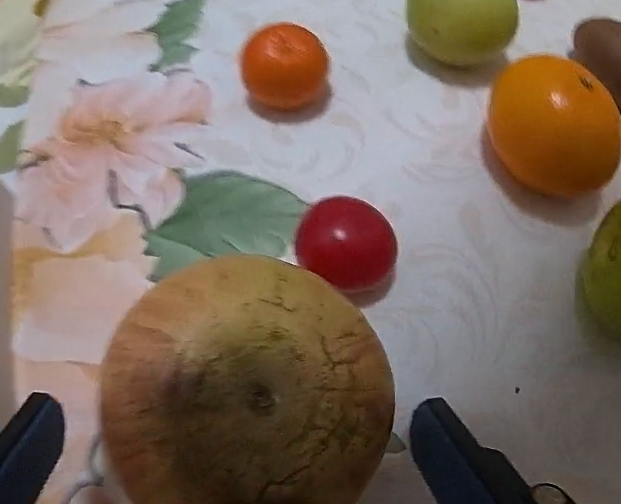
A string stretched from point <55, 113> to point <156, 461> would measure 187mm.
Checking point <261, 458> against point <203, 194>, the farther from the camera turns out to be point <203, 194>.
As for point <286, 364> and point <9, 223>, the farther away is point <9, 223>.
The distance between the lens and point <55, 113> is 195mm.
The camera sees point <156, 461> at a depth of 78mm.
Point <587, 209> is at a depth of 172mm.
